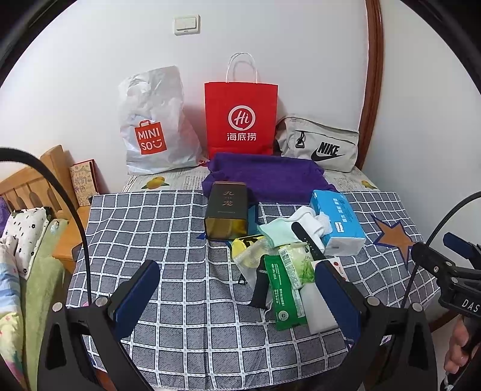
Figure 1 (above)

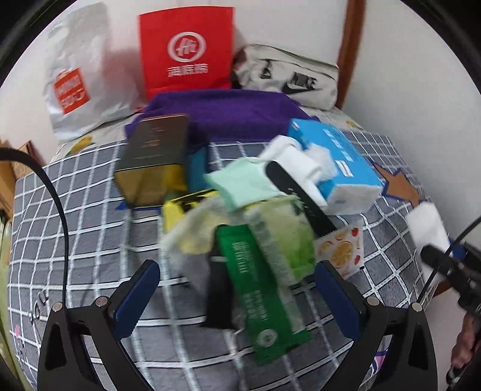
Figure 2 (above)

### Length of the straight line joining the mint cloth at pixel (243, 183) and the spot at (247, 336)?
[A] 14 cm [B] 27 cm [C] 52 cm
[A] 14 cm

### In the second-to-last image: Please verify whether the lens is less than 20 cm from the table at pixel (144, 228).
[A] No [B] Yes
[A] No

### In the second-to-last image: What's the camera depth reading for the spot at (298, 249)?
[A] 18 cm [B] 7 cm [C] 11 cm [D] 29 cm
[D] 29 cm

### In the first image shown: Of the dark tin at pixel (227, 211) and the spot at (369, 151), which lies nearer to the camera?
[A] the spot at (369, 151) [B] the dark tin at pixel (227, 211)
[B] the dark tin at pixel (227, 211)

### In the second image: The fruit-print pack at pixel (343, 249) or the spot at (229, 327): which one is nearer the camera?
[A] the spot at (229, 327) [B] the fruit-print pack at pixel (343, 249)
[A] the spot at (229, 327)

